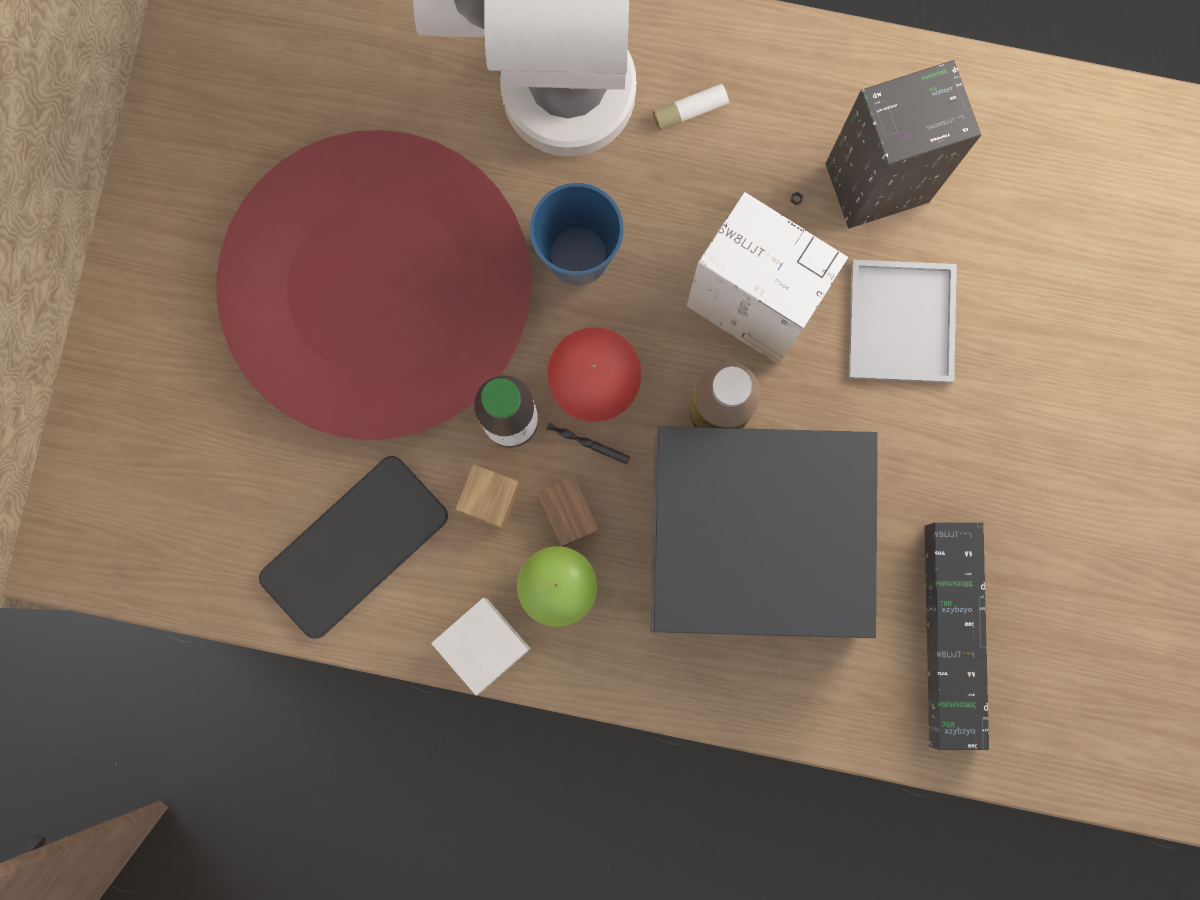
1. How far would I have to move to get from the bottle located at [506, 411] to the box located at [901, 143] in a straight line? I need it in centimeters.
About 36 cm, straight-line.
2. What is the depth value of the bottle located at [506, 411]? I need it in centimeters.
That's 126 cm.
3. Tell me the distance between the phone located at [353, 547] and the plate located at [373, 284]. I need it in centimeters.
About 23 cm apart.
